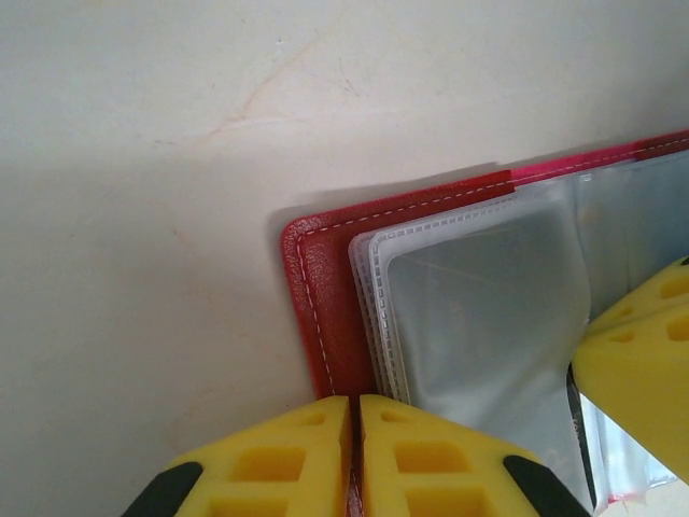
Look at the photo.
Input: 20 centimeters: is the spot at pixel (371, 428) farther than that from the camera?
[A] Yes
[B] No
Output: [B] No
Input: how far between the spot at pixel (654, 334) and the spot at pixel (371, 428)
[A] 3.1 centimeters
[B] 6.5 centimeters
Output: [B] 6.5 centimeters
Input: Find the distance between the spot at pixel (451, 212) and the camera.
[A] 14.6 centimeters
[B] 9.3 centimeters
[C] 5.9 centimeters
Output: [B] 9.3 centimeters
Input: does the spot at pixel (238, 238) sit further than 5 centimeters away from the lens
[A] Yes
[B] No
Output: [A] Yes
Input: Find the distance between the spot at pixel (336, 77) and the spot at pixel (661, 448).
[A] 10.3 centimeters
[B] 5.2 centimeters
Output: [A] 10.3 centimeters
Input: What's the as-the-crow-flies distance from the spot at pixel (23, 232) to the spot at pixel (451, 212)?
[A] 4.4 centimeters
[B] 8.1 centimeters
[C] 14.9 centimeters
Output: [B] 8.1 centimeters
